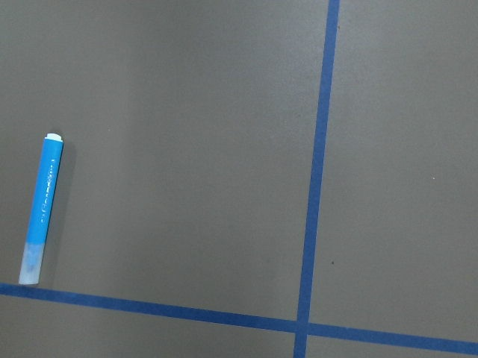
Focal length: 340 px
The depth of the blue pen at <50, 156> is 31.3 centimeters.
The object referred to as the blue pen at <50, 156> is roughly 13.7 centimeters long.
